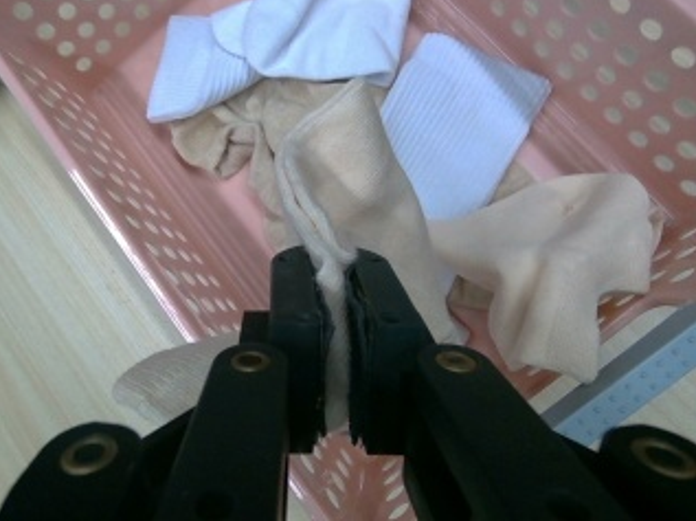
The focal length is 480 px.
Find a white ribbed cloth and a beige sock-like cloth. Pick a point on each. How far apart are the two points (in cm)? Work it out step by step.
White ribbed cloth: at (464, 100), depth ≈ 23.7 cm
Beige sock-like cloth: at (554, 247), depth ≈ 17.3 cm
Difference in the image plane ≈ 7.5 cm
Depth difference = 23.7 - 17.3 = 6.4 cm
Straight-line distance = √(difference in the image plane² + depth difference²) = √(7.5² + 6.4²) = 9.9 cm
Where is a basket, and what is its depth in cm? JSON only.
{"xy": [642, 58], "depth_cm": 18.4}
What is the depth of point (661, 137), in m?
0.20
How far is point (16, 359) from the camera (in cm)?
28.5
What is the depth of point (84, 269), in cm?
28.2
